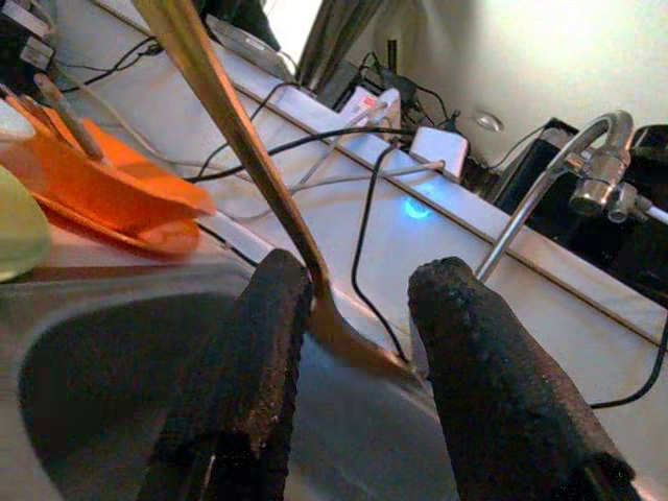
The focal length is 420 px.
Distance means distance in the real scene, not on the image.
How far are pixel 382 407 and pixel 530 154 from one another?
1.359 ft

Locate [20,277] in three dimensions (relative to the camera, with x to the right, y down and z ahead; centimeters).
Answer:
(-16.7, 1.8, 22.2)

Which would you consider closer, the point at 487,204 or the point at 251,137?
the point at 251,137

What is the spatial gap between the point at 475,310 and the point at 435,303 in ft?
0.04

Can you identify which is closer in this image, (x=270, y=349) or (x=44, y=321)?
(x=270, y=349)

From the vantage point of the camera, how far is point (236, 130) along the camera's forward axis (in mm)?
82

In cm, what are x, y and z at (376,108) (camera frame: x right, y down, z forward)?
(5.6, -17.6, 54.1)

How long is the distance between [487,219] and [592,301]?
0.16 metres

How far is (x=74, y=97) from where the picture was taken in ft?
2.04

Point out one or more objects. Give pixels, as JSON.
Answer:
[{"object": "spoon", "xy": [261, 188]}]

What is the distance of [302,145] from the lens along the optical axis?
0.56 metres

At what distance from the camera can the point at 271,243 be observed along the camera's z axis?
574mm

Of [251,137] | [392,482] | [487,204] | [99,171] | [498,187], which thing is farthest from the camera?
[498,187]

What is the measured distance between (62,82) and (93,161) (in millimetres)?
434

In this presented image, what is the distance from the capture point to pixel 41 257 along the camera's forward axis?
223 mm

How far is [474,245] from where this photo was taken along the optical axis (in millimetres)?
529

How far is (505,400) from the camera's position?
61 millimetres

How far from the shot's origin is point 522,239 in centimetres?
50.1
